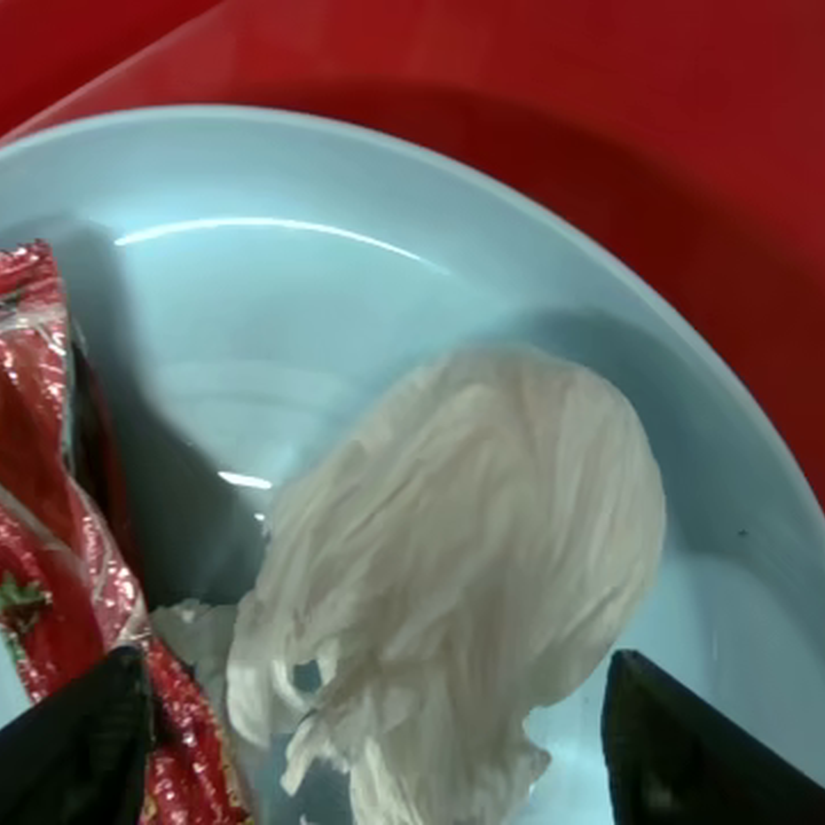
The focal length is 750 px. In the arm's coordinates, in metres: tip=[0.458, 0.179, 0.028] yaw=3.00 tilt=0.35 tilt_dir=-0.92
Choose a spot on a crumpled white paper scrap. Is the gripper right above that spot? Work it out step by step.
Crumpled white paper scrap: pixel (452, 562)
Going straight down, the gripper lands at: (376, 678)
Gap right in the image ≈ 0.008 m
Gap up in the image ≈ 0.014 m
Image right, in the arm's axes = (cos(yaw), sin(yaw)) = (cos(3.00), sin(3.00)) = (-0.990, 0.141)
Image up, in the arm's axes = (-sin(yaw), cos(yaw)) = (-0.141, -0.990)
Move = gap right × image right + gap up × image up = 0.008 × (-0.990, 0.141) + 0.014 × (-0.141, -0.990) = (-0.010, -0.013) m
Goal = tip + move = (0.458, 0.179) + (-0.010, -0.013) = (0.448, 0.166) m
Length of the move = √((-0.010)² + (-0.013)²) = 0.016 m
Lined up (within 0.02 m)? 0.016 < 0.02, so yes
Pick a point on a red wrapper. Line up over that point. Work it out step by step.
Red wrapper: pixel (28, 516)
Going straight down, the gripper lands at: (376, 678)
Gap right in the image ≈ -0.062 m
Gap up in the image ≈ 0.012 m
Image right, in the arm's axes = (cos(yaw), sin(yaw)) = (cos(3.00), sin(3.00)) = (-0.990, 0.141)
Image up, in the arm's axes = (-sin(yaw), cos(yaw)) = (-0.141, -0.990)
Move = gap right × image right + gap up × image up = -0.062 × (-0.990, 0.141) + 0.012 × (-0.141, -0.990) = (0.060, -0.021) m
Goal = tip + move = (0.458, 0.179) + (0.060, -0.021) = (0.518, 0.158) m
Length of the move = √(0.060² + (-0.021)²) = 0.064 m
Lined up to begin with (within 0.02 m)? 0.064 ≥ 0.02, so no
